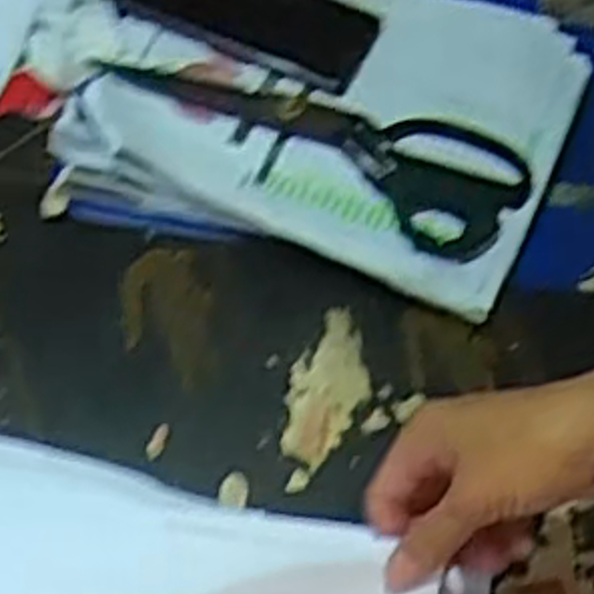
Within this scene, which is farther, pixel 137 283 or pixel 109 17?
pixel 109 17

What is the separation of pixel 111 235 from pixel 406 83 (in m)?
0.215

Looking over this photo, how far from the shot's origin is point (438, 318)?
70.5 centimetres

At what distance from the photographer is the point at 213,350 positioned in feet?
2.240

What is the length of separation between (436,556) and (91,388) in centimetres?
22.3

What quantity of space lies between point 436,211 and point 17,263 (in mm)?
256

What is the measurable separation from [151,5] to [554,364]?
1.137 feet

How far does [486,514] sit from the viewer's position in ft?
1.736

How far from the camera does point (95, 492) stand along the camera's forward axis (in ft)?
1.989

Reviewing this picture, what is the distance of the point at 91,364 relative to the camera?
0.667 meters

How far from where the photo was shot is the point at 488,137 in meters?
0.746

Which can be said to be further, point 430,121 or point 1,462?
point 430,121

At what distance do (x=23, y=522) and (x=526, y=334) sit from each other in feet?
1.037

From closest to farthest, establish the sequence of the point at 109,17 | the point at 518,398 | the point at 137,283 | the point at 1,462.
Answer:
the point at 518,398 < the point at 1,462 < the point at 137,283 < the point at 109,17

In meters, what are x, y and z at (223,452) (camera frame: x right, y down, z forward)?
(-0.041, 0.086, 0.643)

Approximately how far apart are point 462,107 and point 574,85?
0.292ft

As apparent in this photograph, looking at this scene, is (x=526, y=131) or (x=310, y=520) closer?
(x=310, y=520)

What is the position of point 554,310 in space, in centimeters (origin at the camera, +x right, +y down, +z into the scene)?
(15.3, 0.9, 71.5)

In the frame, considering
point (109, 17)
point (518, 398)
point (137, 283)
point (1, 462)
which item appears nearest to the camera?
point (518, 398)

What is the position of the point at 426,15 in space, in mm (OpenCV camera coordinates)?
(85, -187, 809)

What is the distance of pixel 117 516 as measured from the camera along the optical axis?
0.591 metres

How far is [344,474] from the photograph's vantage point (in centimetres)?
63.7

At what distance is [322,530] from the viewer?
57.9 cm
